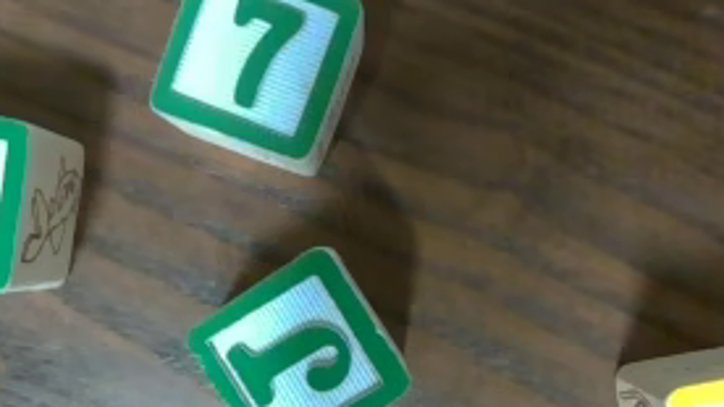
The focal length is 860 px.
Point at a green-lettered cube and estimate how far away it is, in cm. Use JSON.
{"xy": [268, 30], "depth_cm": 14.6}
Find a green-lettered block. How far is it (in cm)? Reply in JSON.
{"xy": [297, 353], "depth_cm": 15.0}
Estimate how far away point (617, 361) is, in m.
0.179
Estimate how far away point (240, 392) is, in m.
0.150
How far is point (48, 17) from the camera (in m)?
0.176
